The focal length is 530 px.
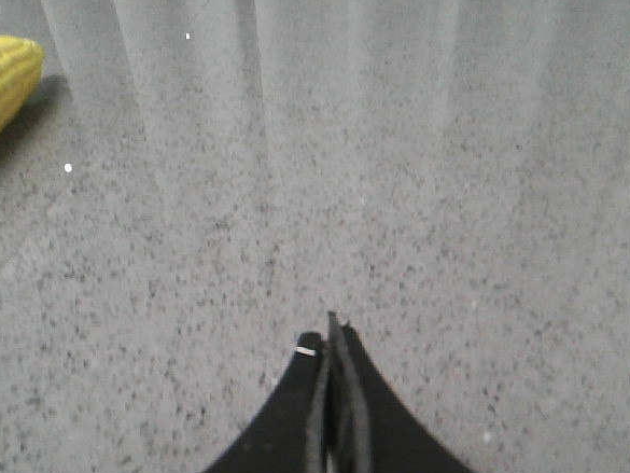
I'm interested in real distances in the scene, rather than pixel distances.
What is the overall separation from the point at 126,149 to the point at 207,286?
0.433 ft

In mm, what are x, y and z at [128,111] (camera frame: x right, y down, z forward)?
(-119, -80, 342)

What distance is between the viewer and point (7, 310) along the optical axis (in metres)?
0.20

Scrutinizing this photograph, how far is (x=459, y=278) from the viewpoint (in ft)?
0.67

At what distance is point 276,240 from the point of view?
227 millimetres

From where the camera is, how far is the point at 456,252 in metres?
0.22

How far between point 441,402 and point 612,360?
0.194 ft

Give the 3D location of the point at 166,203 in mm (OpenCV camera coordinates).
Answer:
(-71, -16, 253)

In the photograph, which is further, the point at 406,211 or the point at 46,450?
the point at 406,211

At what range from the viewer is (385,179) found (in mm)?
265

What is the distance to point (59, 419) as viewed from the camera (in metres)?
0.16

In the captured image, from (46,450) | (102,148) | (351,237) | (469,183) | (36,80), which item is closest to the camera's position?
(46,450)

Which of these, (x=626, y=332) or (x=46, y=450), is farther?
(x=626, y=332)

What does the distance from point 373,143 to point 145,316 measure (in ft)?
0.53

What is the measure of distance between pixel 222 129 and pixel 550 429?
236 mm

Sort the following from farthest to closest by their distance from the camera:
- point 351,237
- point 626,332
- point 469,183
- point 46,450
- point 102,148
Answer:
point 102,148
point 469,183
point 351,237
point 626,332
point 46,450

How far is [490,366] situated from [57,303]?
0.510ft

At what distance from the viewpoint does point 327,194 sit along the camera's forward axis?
0.26 metres

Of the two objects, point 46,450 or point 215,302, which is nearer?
point 46,450

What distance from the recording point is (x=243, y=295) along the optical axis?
0.657 ft

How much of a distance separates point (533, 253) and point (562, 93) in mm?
180

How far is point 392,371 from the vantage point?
17.1cm

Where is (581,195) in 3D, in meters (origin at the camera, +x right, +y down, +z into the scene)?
(0.125, -0.019, 0.249)
